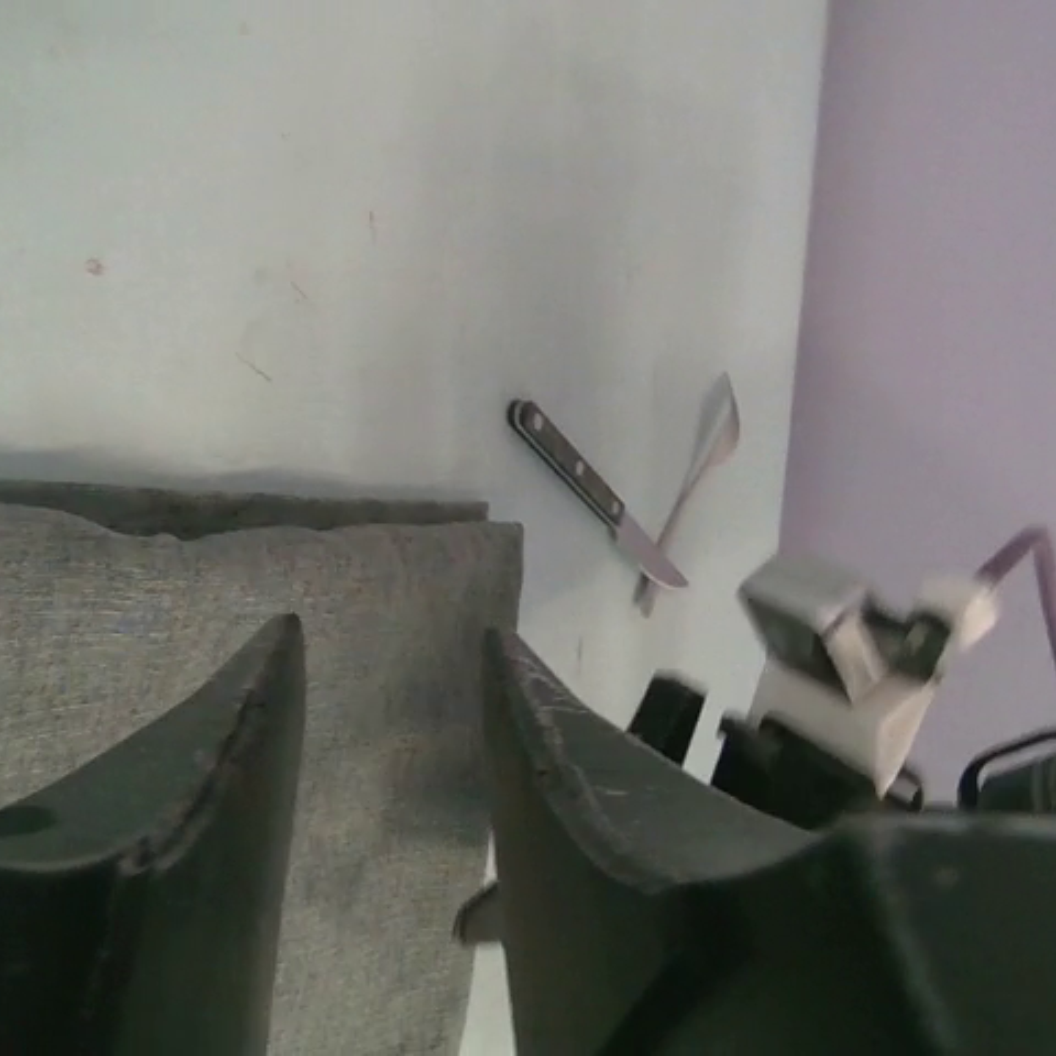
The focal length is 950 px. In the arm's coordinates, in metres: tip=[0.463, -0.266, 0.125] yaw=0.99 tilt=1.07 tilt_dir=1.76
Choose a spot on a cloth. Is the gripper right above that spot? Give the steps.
Cloth: at (42, 606)
Going straight down, the gripper lands at: (10, 549)
Gap right in the image ≈ 0.008 m
Gap up in the image ≈ -0.016 m
Image right, in the arm's axes = (cos(yaw), sin(yaw)) = (cos(0.99), sin(0.99)) = (0.549, 0.836)
Image up, in the arm's axes = (-sin(yaw), cos(yaw)) = (-0.836, 0.549)
Move = gap right × image right + gap up × image up = 0.008 × (0.549, 0.836) + (-0.016) × (-0.836, 0.549) = (0.018, -0.002) m
New position = tip + move = (0.463, -0.266) + (0.018, -0.002) = (0.481, -0.268) m
Distance to move = √(0.018² + (-0.002)²) = 0.018 m
Lined up (within 0.02 m)? 0.018 < 0.02, so yes
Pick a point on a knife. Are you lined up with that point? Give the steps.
Knife: at (529, 419)
Going straight down, the gripper lands at: (10, 549)
Gap right in the image ≈ 0.223 m
Gap up in the image ≈ 0.011 m
Image right, in the arm's axes = (cos(yaw), sin(yaw)) = (cos(0.99), sin(0.99)) = (0.549, 0.836)
Image up, in the arm's axes = (-sin(yaw), cos(yaw)) = (-0.836, 0.549)
Move = gap right × image right + gap up × image up = 0.223 × (0.549, 0.836) + 0.011 × (-0.836, 0.549) = (0.113, 0.192) m
New position = tip + move = (0.463, -0.266) + (0.113, 0.192) = (0.576, -0.074) m
Distance to move = √(0.113² + 0.192²) = 0.223 m
Lined up (within 0.02 m)? 0.223 ≥ 0.02, so no
